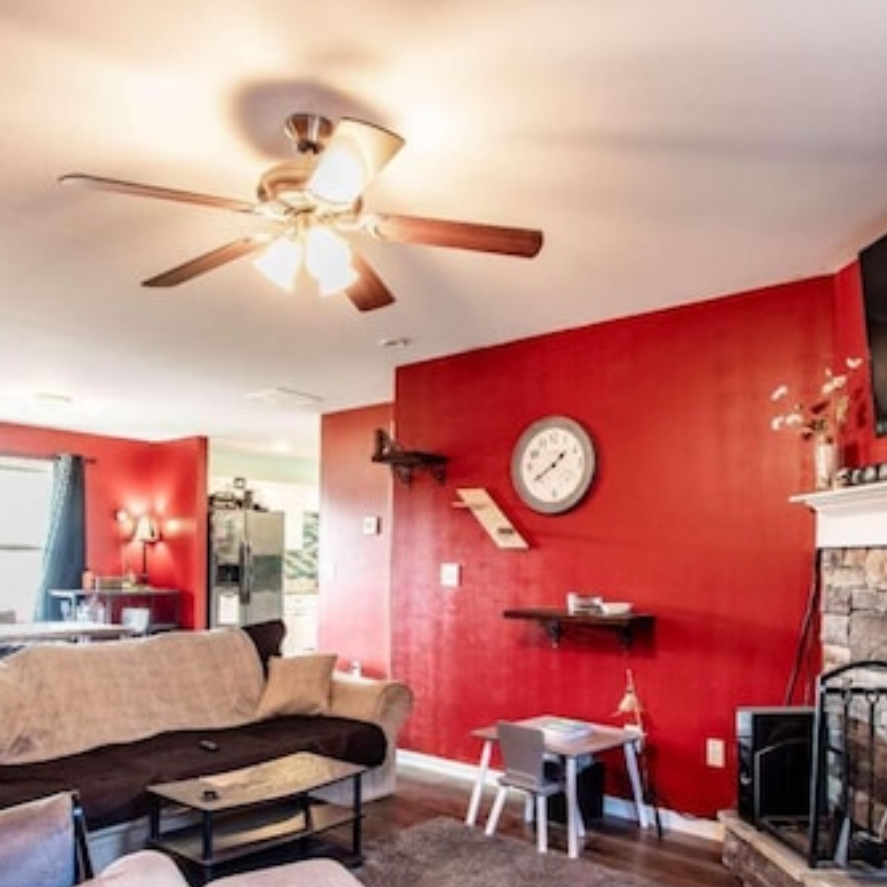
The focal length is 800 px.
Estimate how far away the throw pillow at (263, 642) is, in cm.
448.0
